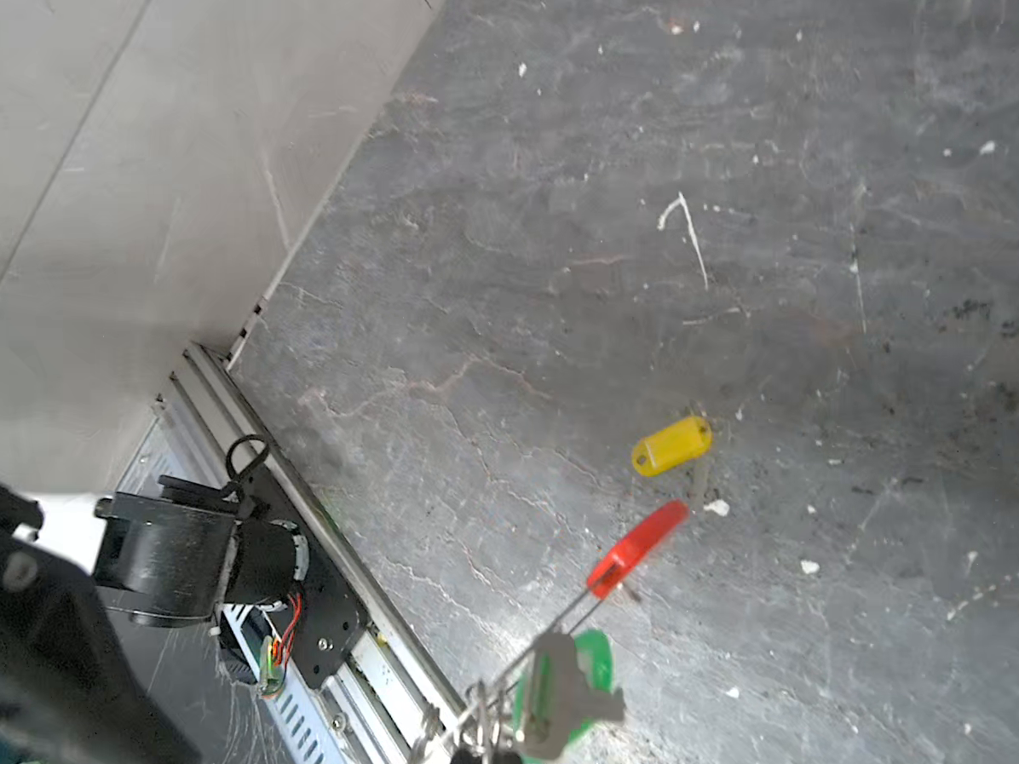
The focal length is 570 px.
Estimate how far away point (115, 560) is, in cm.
36.3
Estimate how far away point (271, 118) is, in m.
0.60
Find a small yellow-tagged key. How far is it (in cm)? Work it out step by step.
Pixel: (669, 443)
Endpoints: (633, 467), (711, 427)
Size in pixels = √((711 - 633)² + (467 - 427)²) = 88 px
Real size ≈ 5.0 cm
Depth = focal length · real size / size in pixels = 570 · 5.0 / 88 = 32.4 cm
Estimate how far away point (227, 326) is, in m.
0.68
